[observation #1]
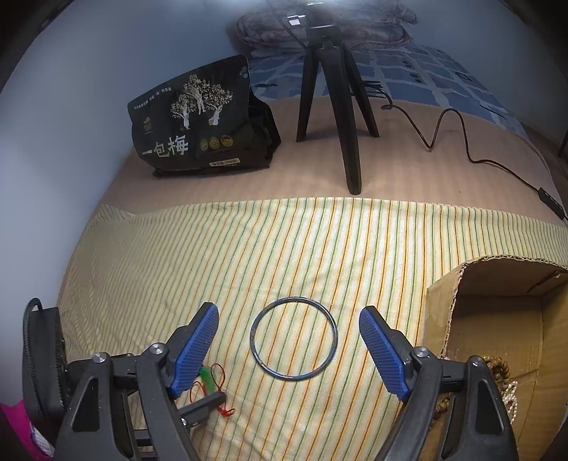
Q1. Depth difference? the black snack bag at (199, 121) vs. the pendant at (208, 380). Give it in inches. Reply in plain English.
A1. The black snack bag at (199, 121) is more remote from the camera than the pendant at (208, 380) by 2.9 inches.

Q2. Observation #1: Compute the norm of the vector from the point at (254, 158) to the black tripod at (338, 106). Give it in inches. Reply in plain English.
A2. A string stretched from the point at (254, 158) to the black tripod at (338, 106) would measure 4.9 inches.

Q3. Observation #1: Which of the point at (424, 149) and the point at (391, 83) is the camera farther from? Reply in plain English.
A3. Between the point at (424, 149) and the point at (391, 83), the more distant from the lens is the point at (391, 83).

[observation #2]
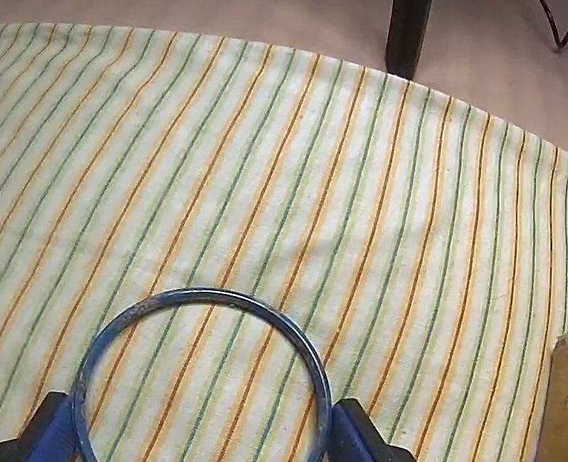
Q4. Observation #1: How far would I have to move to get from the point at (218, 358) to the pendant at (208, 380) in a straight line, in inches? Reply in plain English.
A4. The direct distance between the point at (218, 358) and the pendant at (208, 380) works out to 0.9 inches.

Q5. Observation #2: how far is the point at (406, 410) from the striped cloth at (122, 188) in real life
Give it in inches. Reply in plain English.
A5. The striped cloth at (122, 188) and the point at (406, 410) sit about 4.4 inches from each other.

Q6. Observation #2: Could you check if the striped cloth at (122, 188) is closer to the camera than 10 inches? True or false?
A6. true

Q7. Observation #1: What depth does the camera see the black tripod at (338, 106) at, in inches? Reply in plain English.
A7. Measured from the camera, the black tripod at (338, 106) is 6.8 inches away.

